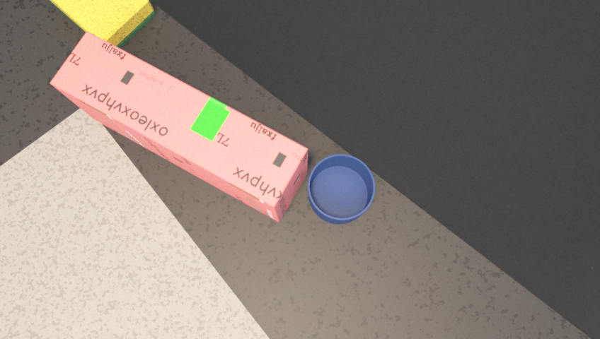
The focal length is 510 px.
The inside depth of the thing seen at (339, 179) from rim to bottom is 1.3 inches.
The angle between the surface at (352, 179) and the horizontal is 0 deg.
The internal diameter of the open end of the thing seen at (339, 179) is 2.1 inches.
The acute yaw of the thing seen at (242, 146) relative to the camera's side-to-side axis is 29 deg.
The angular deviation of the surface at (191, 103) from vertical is 90 deg.
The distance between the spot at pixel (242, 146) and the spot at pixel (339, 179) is 4.5 inches.
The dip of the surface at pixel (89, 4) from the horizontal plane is 0 deg.
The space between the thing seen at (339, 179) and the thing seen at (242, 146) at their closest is 0.2 inches.
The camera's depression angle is 77 deg.
